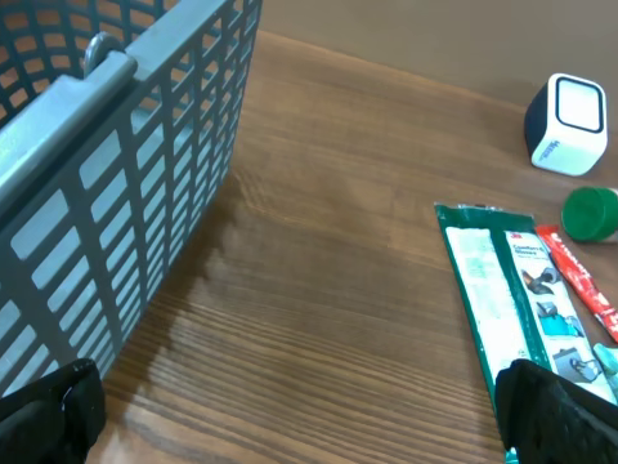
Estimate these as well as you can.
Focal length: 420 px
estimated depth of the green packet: 42.8cm
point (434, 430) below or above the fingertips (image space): below
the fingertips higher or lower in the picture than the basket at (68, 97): lower
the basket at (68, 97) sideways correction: left by 7.8cm
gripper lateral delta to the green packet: right by 22.5cm
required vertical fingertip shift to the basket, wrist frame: up by 5.2cm
